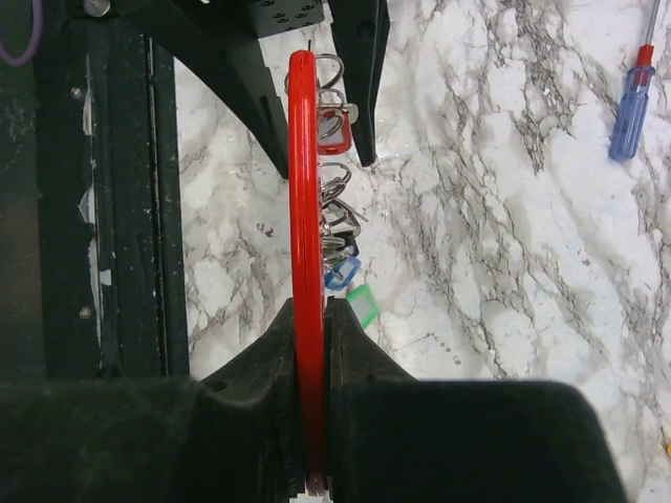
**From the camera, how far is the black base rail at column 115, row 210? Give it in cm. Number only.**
43.9

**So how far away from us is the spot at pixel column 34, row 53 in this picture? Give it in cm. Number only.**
45.3

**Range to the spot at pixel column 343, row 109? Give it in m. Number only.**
0.172

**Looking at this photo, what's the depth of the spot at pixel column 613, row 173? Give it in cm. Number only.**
42.4

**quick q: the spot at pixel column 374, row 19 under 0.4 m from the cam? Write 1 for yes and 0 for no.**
1

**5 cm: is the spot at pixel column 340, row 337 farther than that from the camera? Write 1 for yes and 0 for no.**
1

